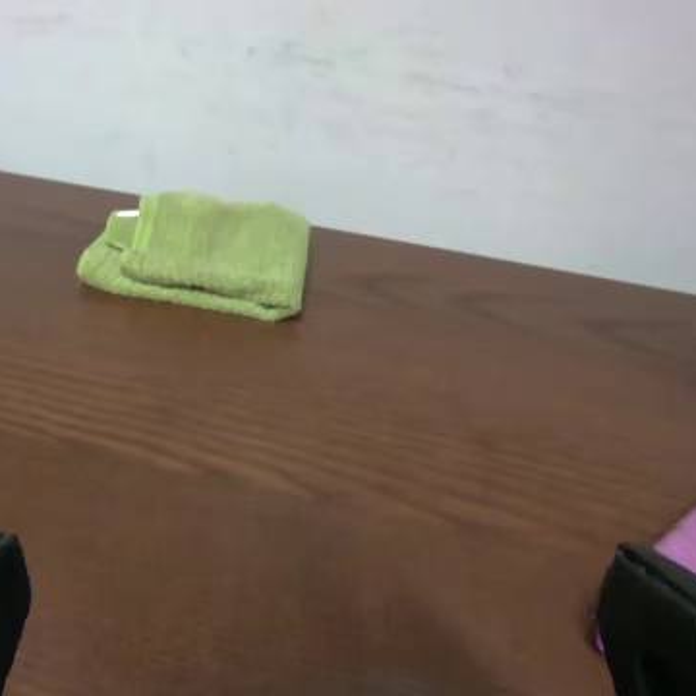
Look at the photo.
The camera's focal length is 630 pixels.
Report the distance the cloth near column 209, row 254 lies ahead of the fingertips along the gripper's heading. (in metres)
approx. 0.392m
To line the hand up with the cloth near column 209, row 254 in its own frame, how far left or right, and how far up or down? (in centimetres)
7.8cm left, 7.5cm down
